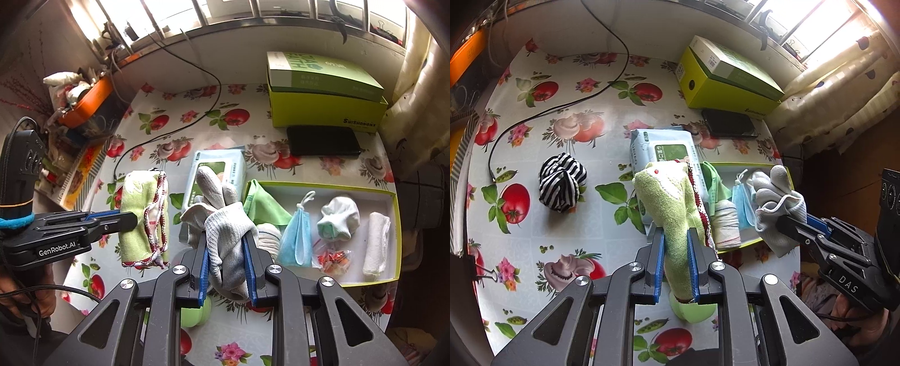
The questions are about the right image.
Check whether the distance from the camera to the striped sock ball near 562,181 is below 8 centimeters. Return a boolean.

false

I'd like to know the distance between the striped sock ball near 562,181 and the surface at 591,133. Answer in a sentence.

In the real scene, the striped sock ball near 562,181 and the surface at 591,133 are separated by 13 centimeters, point to point.

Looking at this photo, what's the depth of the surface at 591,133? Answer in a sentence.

As far as I can tell, the surface at 591,133 is 28 centimeters from the camera.

